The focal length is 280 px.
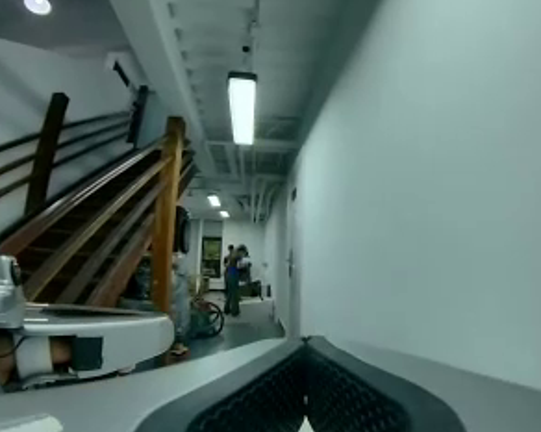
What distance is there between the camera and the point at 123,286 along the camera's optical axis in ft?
6.133

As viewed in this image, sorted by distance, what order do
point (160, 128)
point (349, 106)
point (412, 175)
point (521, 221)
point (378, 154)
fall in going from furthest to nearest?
point (160, 128) > point (349, 106) > point (378, 154) > point (412, 175) > point (521, 221)

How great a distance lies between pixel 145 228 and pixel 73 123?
1908mm

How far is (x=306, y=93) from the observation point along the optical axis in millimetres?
2522

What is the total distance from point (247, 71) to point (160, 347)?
2.452 metres

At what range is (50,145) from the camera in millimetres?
2607

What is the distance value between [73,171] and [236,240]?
2814 millimetres

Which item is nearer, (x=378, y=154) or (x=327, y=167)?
(x=378, y=154)

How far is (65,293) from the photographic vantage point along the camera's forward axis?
1.149 m

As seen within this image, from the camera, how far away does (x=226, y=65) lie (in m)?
2.187

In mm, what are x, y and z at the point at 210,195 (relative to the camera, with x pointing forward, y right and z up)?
(4527, -981, 326)

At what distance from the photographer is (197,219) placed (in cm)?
492.5

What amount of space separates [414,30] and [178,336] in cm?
327.6

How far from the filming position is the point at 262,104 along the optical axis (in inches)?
110.16

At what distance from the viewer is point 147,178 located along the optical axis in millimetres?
2025

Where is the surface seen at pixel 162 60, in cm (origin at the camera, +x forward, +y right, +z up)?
(179.3, -79.7, 109.5)

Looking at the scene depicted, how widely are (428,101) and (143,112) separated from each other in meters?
5.500

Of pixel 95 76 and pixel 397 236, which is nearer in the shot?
pixel 397 236

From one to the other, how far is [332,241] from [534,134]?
1.376m

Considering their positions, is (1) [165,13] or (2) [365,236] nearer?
(2) [365,236]

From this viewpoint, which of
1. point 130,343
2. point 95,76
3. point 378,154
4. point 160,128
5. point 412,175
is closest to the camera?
point 130,343

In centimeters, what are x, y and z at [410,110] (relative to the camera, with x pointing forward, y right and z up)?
(81.0, 45.6, 34.7)

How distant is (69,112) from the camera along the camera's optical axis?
3.004 meters
